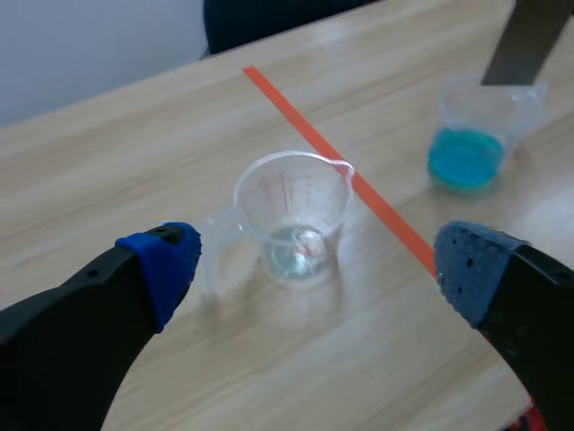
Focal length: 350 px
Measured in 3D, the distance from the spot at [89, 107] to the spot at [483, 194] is 52.7 cm.
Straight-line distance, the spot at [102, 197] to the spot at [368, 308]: 31.3 cm.
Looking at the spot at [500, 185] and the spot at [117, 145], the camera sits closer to the spot at [500, 185].
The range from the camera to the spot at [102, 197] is 39.8 cm.
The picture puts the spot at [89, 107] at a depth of 49.9 cm.
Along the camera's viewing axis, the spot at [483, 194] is 37.6 cm out.
